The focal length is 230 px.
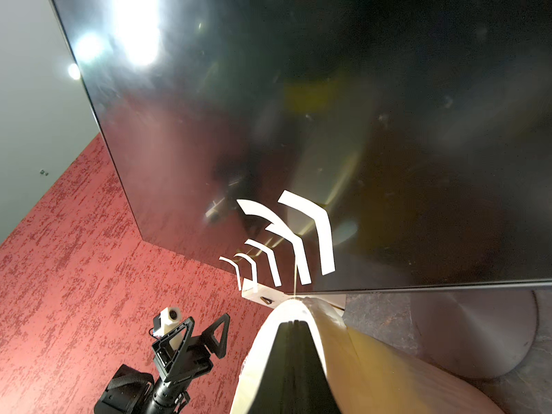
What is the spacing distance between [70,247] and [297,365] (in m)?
0.92

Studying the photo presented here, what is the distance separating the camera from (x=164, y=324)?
49.7 cm

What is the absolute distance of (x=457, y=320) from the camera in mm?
372

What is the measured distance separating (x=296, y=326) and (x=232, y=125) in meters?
0.10

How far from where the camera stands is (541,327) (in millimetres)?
282

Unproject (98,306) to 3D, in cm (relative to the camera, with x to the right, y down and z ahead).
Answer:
(-51.9, 27.2, 72.3)

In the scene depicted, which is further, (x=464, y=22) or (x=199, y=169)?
(x=199, y=169)

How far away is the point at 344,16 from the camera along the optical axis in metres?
0.07

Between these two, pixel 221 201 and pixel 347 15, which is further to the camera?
pixel 221 201

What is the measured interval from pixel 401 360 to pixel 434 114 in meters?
0.27

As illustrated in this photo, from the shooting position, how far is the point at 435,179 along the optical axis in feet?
0.39

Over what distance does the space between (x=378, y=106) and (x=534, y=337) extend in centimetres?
40.4

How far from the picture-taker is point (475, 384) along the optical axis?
1.068ft

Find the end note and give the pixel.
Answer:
[303,262]

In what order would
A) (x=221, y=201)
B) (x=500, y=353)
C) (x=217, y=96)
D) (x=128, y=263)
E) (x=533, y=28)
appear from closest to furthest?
(x=533, y=28) → (x=217, y=96) → (x=221, y=201) → (x=500, y=353) → (x=128, y=263)

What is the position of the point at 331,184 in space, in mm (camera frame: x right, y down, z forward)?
(36, -14, 147)

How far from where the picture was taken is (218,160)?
0.540 ft

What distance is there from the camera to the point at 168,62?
110 mm
